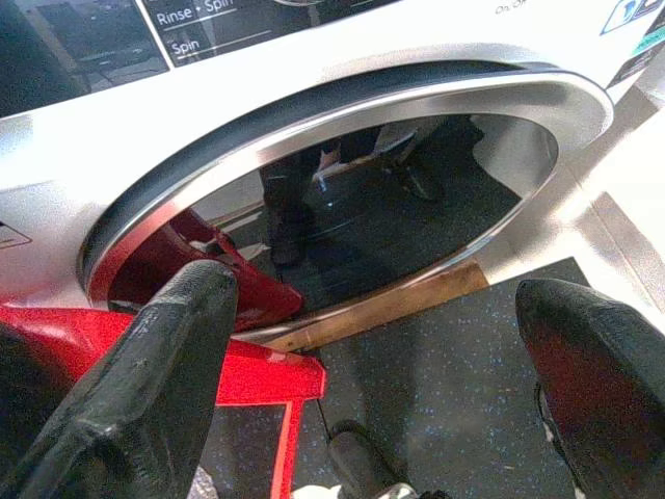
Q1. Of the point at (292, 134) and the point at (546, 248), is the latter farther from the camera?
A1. Yes.

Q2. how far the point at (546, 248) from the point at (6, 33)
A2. 78.3 cm.

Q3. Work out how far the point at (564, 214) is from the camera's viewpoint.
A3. 67.8 cm.

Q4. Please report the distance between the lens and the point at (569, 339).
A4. 7.9 cm.

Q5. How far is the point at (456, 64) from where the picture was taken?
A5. 22.2 cm.

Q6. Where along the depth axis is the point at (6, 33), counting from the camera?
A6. 14.1 cm.

